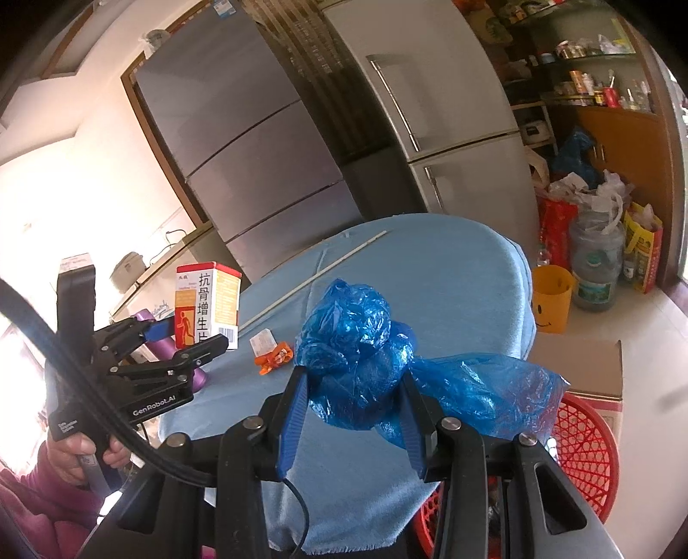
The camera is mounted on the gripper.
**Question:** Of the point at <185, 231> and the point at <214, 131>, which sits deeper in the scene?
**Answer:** the point at <185, 231>

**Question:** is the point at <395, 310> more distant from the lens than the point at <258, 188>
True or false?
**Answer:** false

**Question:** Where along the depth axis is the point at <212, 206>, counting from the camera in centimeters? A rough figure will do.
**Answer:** 93 centimetres

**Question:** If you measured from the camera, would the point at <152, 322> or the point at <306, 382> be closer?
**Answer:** the point at <306, 382>

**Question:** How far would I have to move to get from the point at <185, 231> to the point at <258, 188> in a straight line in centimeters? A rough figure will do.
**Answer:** 113 centimetres

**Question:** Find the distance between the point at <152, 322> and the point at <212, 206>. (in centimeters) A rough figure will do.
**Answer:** 91 centimetres

